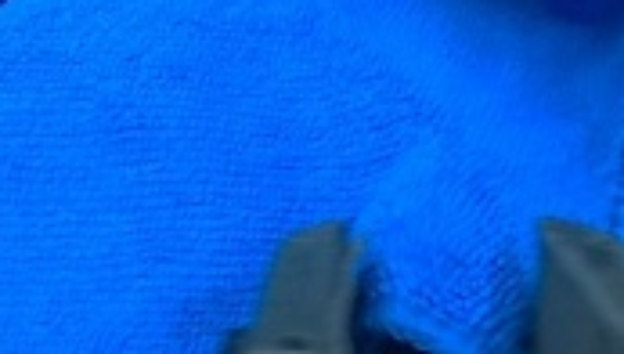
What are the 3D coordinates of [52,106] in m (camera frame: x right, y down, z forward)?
(-0.042, -0.011, 0.131)

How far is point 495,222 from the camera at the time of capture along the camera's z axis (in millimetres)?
106

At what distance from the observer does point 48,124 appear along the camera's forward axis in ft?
0.42

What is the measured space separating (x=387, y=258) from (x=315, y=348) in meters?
0.03

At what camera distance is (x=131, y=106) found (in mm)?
131

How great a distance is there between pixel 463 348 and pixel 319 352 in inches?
0.85

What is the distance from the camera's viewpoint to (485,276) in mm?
95

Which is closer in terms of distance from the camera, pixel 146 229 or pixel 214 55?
pixel 146 229

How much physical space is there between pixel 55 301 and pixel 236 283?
0.03 m

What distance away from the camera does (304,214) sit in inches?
4.66

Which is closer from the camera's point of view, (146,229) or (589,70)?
(146,229)

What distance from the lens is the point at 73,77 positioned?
0.14m

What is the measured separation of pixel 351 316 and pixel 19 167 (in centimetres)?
6.5

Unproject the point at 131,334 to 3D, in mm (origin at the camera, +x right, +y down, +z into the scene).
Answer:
(-24, 21, 106)

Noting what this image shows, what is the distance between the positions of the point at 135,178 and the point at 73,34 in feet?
0.11

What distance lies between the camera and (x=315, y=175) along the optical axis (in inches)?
4.88

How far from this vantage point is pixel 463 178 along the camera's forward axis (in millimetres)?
116

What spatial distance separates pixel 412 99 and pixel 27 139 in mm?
64

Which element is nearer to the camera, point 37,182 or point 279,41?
point 37,182

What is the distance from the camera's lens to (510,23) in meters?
0.16

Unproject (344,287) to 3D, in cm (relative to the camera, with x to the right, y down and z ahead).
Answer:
(0.4, 1.2, 8.6)
